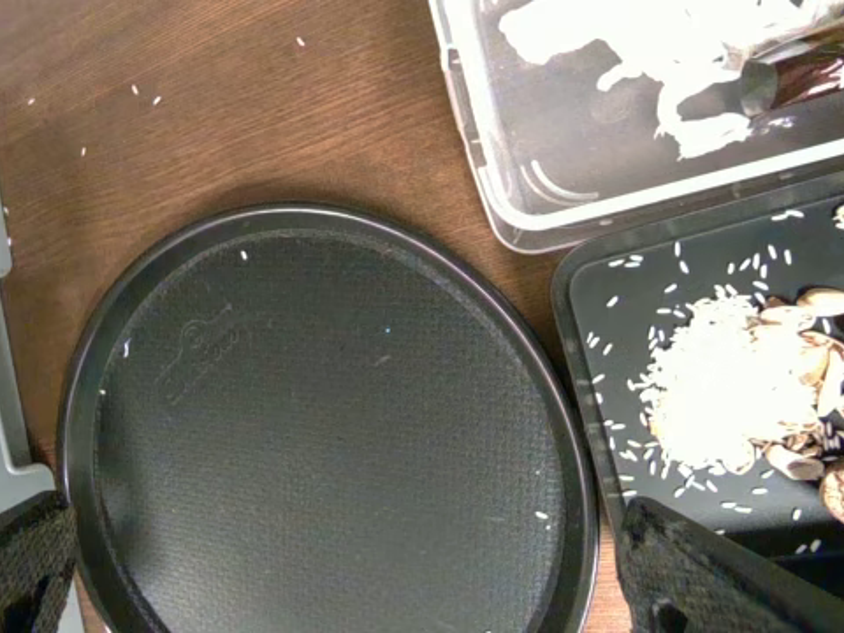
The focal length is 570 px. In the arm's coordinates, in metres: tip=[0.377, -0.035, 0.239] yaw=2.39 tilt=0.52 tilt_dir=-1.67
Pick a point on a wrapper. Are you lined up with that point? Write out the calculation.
Wrapper: at (841, 71)
Where the gripper would land: (487, 368)
Gap right in the picture ≈ 0.150 m
Gap up in the picture ≈ 0.136 m
Picture right, in the arm's axes = (cos(yaw), sin(yaw)) = (cos(2.39), sin(2.39)) = (-0.731, 0.683)
Picture up, in the arm's axes = (-sin(yaw), cos(yaw)) = (-0.683, -0.731)
Move = gap right × picture right + gap up × picture up = 0.150 × (-0.731, 0.683) + 0.136 × (-0.683, -0.731) = (-0.203, 0.003) m
Target = tip + move = (0.377, -0.035) + (-0.203, 0.003) = (0.174, -0.032) m
Distance to move = √((-0.203)² + 0.003²) = 0.203 m
Lined up (within 0.02 m)? 0.203 ≥ 0.02, so no
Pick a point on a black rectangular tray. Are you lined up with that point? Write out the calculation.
Black rectangular tray: at (612, 299)
Where the gripper would land: (487, 368)
Gap right in the picture ≈ 0.064 m
Gap up in the picture ≈ 0.038 m
Picture right, in the arm's axes = (cos(yaw), sin(yaw)) = (cos(2.39), sin(2.39)) = (-0.731, 0.683)
Picture up, in the arm's axes = (-sin(yaw), cos(yaw)) = (-0.683, -0.731)
Move = gap right × picture right + gap up × picture up = 0.064 × (-0.731, 0.683) + 0.038 × (-0.683, -0.731) = (-0.073, 0.016) m
Target = tip + move = (0.377, -0.035) + (-0.073, 0.016) = (0.304, -0.019) m
Distance to move = √((-0.073)² + 0.016²) = 0.075 m
Lined up (within 0.02 m)? 0.075 ≥ 0.02, so no
